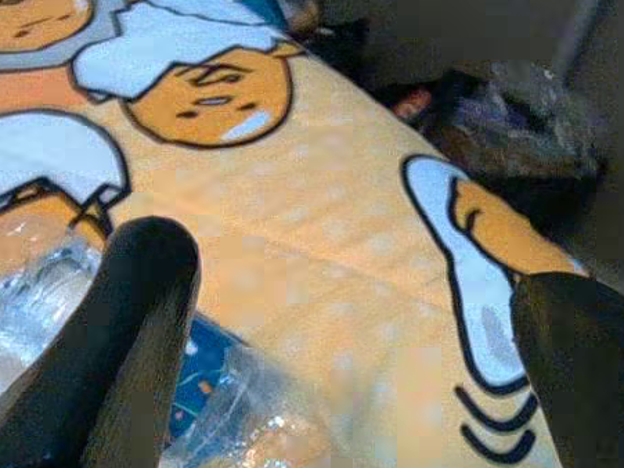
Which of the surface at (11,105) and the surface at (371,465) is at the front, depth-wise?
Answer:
surface at (371,465)
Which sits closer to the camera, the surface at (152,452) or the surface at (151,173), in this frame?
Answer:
surface at (152,452)
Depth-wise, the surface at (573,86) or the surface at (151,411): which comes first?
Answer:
surface at (151,411)
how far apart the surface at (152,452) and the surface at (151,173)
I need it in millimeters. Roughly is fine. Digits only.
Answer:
271
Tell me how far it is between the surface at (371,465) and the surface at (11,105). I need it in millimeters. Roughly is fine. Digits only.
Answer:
319
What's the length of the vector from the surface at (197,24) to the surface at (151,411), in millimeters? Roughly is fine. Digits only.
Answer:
446
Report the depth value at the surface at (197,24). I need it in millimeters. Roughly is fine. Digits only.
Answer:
471
